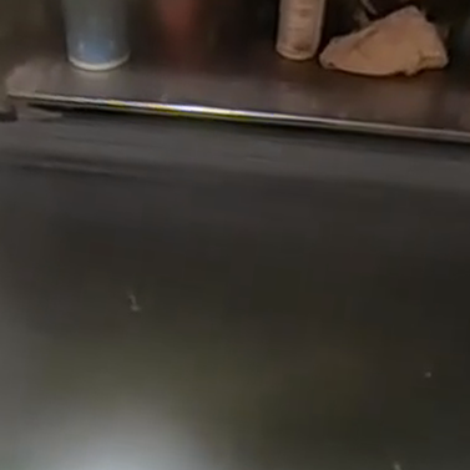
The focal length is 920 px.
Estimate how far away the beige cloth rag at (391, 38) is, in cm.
101.2
